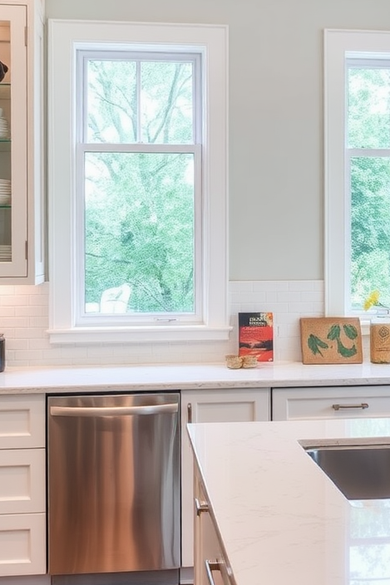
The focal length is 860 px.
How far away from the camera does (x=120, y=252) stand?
13.9 feet

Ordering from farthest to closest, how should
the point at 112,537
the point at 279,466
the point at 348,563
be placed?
1. the point at 112,537
2. the point at 279,466
3. the point at 348,563

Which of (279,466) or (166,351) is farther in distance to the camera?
(166,351)

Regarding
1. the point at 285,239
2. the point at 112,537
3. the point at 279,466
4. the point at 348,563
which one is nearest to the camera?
the point at 348,563

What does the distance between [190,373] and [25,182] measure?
3.57ft

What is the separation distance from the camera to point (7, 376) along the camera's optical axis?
3825mm

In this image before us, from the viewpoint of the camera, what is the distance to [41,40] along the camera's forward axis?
403 centimetres

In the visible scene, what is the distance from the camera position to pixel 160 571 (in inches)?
147

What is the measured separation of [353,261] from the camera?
434 cm

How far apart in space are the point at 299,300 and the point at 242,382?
0.78 metres

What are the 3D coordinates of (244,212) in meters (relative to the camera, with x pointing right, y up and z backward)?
(0.24, 0.39, -4.21)

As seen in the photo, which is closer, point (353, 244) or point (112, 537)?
point (112, 537)

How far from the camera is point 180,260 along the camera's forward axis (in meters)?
4.26

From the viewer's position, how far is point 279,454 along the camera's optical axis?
2.06 meters

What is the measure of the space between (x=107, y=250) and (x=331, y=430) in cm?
217

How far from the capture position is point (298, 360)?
13.9 ft

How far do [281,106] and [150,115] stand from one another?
2.11 feet

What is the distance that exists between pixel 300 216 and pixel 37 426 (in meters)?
1.63

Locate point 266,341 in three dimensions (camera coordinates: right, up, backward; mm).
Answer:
(347, -235, -4150)

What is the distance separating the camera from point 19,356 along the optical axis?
13.4 feet

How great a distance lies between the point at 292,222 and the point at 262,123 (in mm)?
505

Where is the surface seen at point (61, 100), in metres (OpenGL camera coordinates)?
(-0.62, 0.90, -4.09)

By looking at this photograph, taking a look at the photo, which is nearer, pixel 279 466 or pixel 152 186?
pixel 279 466
